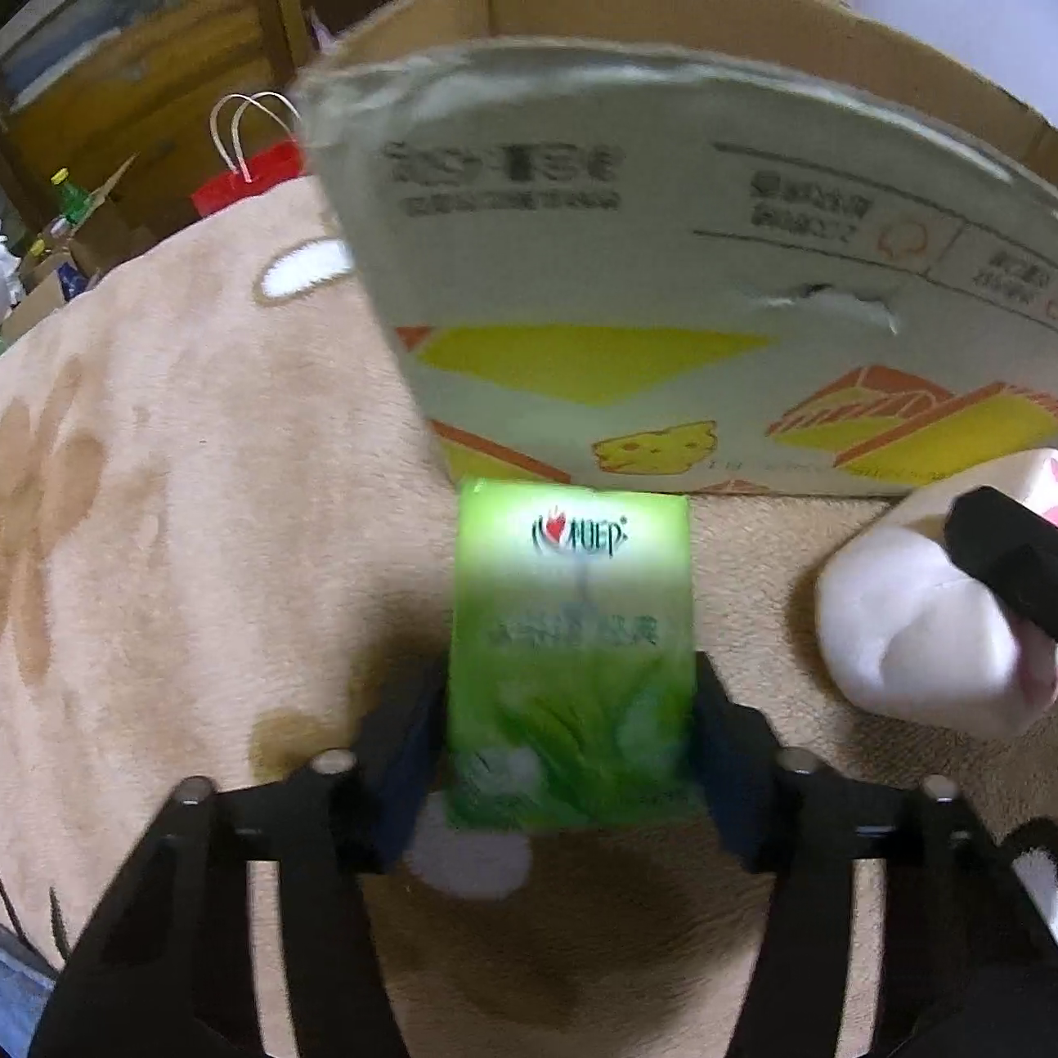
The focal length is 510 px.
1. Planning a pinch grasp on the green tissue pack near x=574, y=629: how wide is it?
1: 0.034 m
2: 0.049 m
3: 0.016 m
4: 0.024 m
2
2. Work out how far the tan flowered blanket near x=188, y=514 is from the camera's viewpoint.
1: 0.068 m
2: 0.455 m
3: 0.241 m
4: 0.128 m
4
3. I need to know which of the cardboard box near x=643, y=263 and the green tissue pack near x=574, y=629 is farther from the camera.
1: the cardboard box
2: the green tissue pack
2
